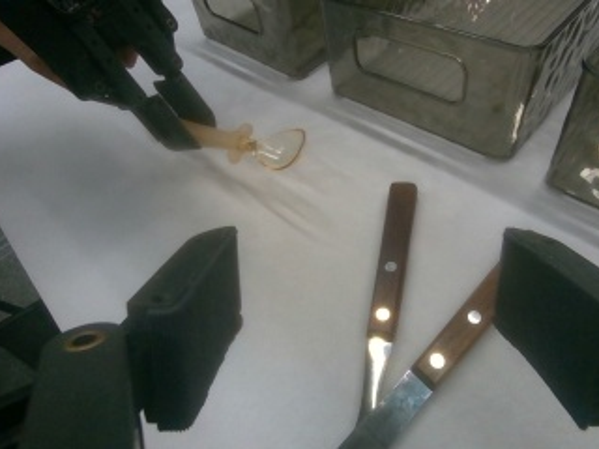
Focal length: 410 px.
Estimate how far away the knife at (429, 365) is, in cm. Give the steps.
Actual span: about 1.3 cm
Edges: (420, 358), (444, 378)
Span in the image = sqrt((444 - 420)^2 + (378 - 358)^2) = 31 px
Distance = focal length * actual span / span in the image = 410 * 1.3 / 31 = 17.2 cm
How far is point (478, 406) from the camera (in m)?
0.170
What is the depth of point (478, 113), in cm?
24.0
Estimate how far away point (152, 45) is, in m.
0.241
